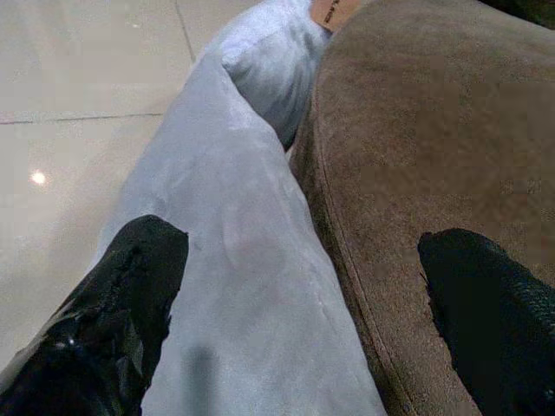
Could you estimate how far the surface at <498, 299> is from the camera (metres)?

Around 0.072 m.

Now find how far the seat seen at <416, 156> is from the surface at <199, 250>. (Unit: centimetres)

~13.3 cm

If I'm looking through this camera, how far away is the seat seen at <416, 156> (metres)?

It's roughly 0.203 m from the lens.

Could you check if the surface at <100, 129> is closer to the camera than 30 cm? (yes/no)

No

